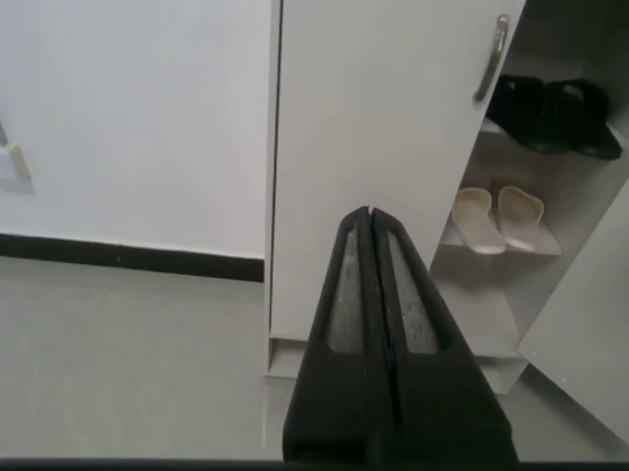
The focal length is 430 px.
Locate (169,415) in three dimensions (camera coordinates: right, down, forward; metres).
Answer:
(-0.245, 0.305, 0.737)

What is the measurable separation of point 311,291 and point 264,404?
0.274m

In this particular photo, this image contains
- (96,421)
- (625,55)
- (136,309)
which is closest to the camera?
(625,55)

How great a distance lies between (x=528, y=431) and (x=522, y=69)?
2.098 feet

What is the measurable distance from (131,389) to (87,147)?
43.8 centimetres

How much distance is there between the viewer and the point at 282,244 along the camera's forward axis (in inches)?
22.41

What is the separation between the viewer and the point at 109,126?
0.764 meters

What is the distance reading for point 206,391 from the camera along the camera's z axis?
30.45 inches

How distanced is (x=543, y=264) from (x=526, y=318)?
10.4 centimetres

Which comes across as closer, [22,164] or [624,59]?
[624,59]

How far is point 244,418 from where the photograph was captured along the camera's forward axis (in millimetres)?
745

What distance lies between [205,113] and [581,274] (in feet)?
2.078

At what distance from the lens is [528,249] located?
2.076 feet

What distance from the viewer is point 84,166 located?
819 mm

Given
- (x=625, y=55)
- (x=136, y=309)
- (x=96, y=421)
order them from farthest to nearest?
(x=136, y=309) → (x=96, y=421) → (x=625, y=55)

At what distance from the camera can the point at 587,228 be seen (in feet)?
1.905

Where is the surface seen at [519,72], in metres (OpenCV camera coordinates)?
(0.323, -0.257, 0.666)

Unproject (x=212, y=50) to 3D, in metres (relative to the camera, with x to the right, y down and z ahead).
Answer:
(-0.155, -0.284, 0.671)

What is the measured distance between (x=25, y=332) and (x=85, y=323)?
10.4 centimetres

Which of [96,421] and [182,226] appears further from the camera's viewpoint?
[182,226]

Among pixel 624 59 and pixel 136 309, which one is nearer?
pixel 624 59

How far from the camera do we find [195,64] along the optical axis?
2.252 ft

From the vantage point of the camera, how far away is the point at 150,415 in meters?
0.735
